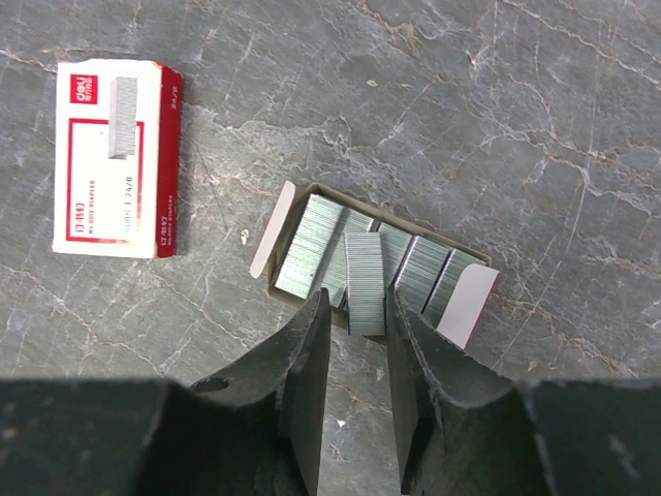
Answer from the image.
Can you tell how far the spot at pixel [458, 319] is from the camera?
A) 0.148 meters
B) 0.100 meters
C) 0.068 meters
A) 0.148 meters
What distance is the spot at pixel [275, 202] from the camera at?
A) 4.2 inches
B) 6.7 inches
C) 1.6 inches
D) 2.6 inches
B) 6.7 inches
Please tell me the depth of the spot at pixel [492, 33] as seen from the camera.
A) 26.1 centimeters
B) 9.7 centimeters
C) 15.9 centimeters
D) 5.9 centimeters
C) 15.9 centimeters
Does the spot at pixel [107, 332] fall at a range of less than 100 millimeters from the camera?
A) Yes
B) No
B) No
